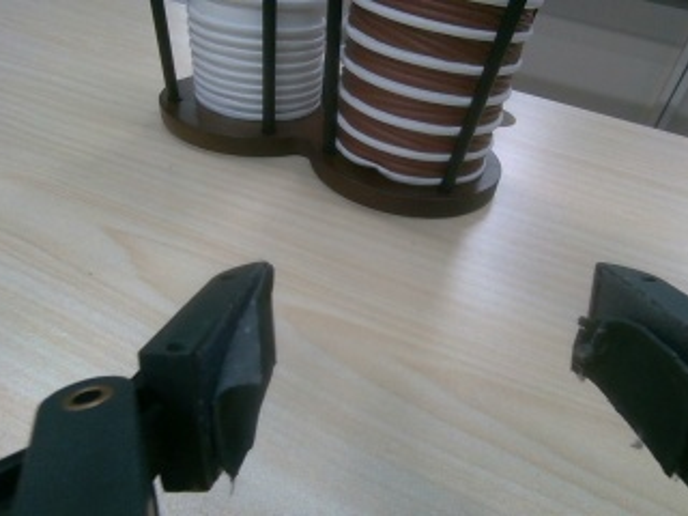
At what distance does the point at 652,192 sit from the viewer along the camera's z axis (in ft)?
0.923

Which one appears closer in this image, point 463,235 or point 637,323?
point 637,323

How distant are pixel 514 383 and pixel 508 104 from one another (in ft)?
0.990

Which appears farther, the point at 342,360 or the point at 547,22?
the point at 547,22

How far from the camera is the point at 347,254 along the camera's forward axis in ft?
0.662

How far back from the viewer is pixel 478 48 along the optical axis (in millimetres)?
188

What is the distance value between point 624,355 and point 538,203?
196 millimetres

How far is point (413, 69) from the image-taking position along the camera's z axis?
0.195m

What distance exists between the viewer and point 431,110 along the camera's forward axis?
204mm

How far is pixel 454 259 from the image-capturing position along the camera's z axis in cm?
20.6

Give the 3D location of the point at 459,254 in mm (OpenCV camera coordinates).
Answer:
(53, -1, 209)

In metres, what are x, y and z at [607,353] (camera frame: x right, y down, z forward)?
(0.048, 0.017, 0.080)

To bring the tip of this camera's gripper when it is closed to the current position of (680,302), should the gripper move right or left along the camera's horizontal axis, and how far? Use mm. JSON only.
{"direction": "right", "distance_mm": 34}

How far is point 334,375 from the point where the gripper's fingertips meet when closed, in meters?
0.056

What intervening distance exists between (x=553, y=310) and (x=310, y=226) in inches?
4.38

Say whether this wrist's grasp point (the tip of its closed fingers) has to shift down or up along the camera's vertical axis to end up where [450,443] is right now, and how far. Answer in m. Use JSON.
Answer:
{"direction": "down", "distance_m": 0.048}

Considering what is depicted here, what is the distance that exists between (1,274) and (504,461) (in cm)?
18.1

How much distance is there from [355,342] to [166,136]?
17.9 cm

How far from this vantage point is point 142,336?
0.520 ft

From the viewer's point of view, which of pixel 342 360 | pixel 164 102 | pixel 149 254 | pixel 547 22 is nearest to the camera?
pixel 342 360

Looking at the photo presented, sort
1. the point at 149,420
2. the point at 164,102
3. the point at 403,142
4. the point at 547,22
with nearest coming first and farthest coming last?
the point at 149,420 → the point at 403,142 → the point at 164,102 → the point at 547,22

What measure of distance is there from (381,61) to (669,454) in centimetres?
18.0

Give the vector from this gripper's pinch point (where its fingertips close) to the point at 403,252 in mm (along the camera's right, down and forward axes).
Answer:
(8, -9, 96)

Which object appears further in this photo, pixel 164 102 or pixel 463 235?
pixel 164 102

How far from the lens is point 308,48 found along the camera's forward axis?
258mm

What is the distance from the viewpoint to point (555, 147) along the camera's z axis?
0.322 meters

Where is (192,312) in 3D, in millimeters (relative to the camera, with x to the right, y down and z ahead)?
(-24, 9, 78)
